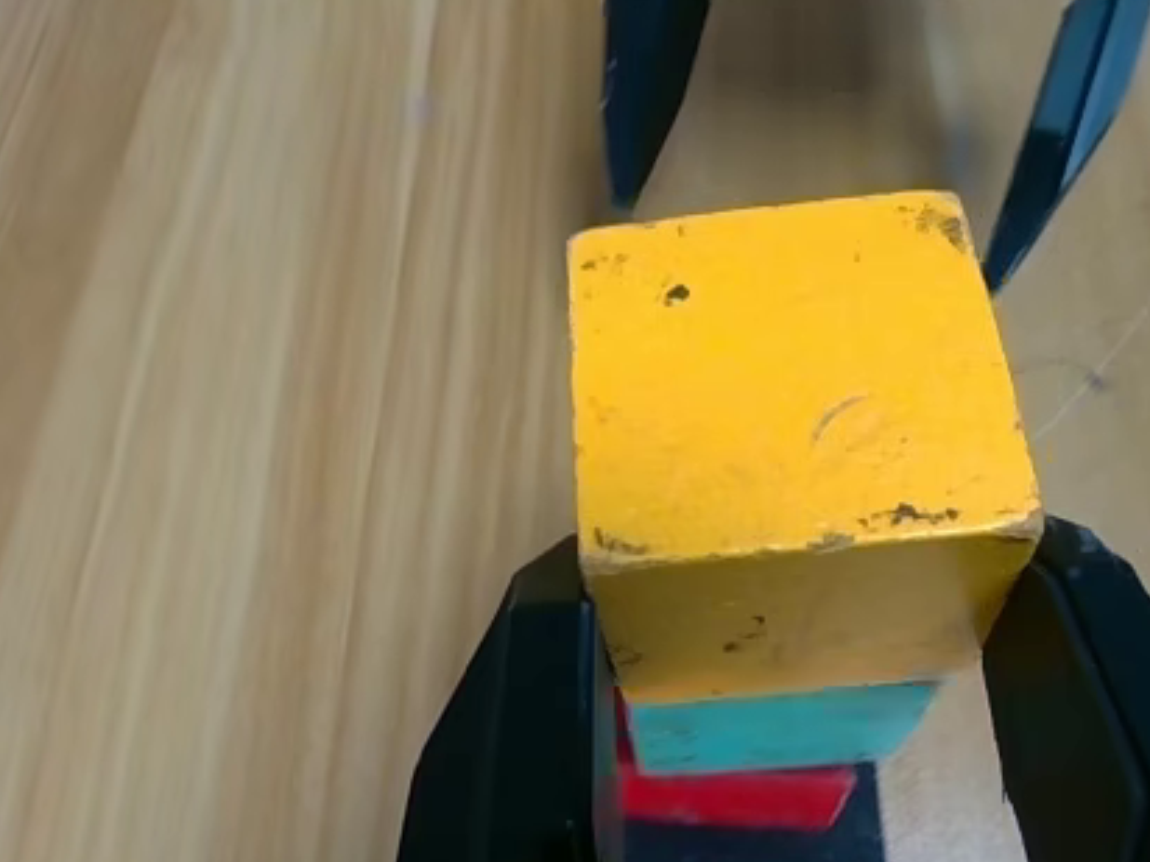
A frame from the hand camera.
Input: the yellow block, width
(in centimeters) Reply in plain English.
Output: I'd estimate 4.1 cm.
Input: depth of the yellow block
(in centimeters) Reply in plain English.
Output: It's about 10.5 cm away.
